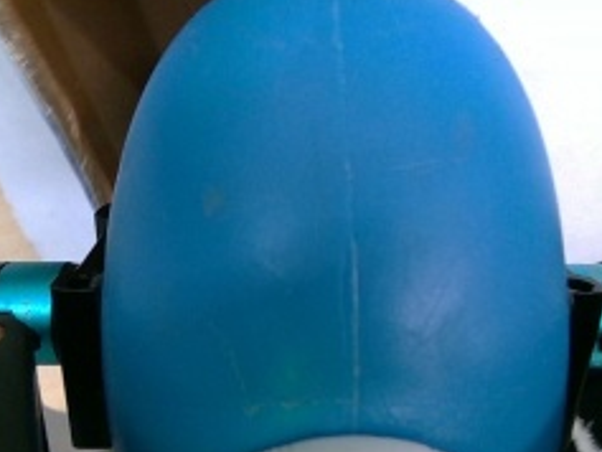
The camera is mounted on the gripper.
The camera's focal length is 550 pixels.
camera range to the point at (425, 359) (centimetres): 6.4
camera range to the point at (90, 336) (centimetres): 8.3
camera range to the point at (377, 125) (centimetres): 6.9
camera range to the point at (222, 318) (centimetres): 6.5
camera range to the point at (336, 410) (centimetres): 6.2
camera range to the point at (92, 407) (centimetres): 8.5
